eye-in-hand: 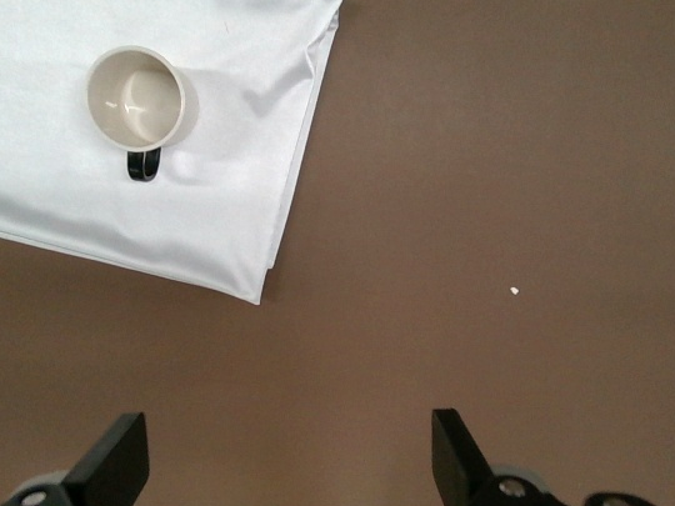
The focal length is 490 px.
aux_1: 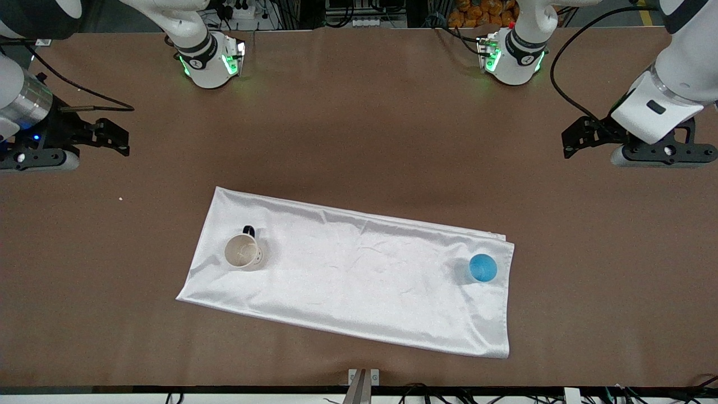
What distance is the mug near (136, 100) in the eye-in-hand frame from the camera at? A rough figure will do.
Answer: 517 mm.
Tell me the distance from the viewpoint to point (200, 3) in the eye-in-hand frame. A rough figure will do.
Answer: 498 mm.
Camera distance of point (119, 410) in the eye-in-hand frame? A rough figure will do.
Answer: 592 mm.
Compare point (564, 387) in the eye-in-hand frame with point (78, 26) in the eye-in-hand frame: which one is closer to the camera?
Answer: Point (78, 26) in the eye-in-hand frame.
